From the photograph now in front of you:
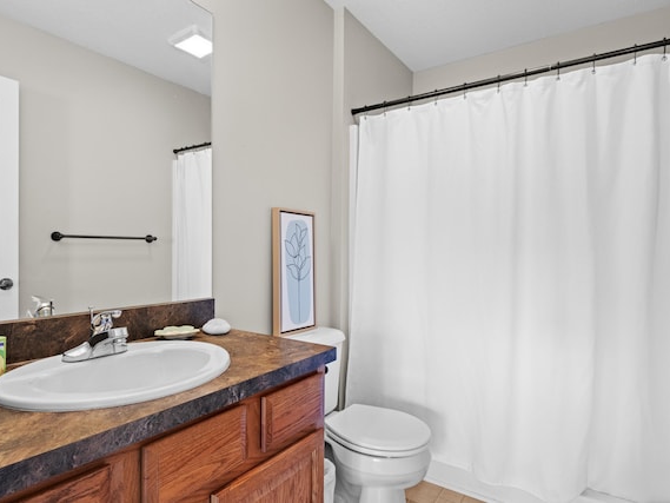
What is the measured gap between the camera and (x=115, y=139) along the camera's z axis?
1.22m

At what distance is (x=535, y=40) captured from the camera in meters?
2.55

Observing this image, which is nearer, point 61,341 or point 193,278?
point 61,341

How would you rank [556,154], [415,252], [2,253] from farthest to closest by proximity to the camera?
[415,252] → [556,154] → [2,253]

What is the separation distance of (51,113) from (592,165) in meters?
1.96

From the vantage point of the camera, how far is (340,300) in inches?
88.6

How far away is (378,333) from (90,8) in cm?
182

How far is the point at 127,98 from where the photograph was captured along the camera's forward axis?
1.25 m

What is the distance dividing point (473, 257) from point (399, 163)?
2.06ft

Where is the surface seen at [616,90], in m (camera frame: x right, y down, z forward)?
(1.16, -0.66, 1.65)

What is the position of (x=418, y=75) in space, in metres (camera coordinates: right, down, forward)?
(0.63, -1.32, 3.00)

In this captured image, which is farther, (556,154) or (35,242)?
(556,154)

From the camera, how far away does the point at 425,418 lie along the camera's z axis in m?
2.05

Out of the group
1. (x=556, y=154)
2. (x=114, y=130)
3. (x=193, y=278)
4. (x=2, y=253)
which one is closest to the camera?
(x=2, y=253)

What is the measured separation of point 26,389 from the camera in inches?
30.7

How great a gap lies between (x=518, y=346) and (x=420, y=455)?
2.21 feet

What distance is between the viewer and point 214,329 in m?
1.37

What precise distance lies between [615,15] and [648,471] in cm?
234

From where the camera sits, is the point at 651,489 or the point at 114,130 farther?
the point at 651,489

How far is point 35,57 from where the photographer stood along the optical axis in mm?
1041

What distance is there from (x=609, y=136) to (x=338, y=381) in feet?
5.45

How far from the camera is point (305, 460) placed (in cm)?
108

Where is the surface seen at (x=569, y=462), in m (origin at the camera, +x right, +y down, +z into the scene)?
(1.00, 0.90, 1.71)
